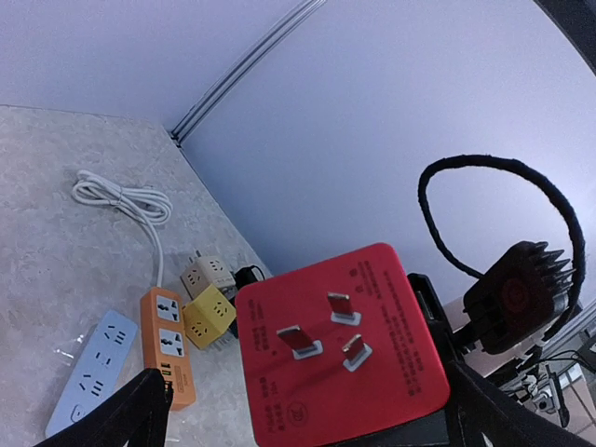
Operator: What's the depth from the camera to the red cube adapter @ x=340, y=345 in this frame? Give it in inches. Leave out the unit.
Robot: 3.7
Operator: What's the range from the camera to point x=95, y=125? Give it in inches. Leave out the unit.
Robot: 21.3
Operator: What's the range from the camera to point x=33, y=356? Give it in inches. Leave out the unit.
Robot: 9.3
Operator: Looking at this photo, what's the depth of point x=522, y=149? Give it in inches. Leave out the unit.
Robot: 23.2
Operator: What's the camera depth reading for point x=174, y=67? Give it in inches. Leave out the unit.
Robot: 24.2
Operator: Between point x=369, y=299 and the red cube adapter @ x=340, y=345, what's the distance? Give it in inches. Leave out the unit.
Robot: 0.7
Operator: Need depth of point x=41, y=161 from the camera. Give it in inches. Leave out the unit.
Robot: 15.0
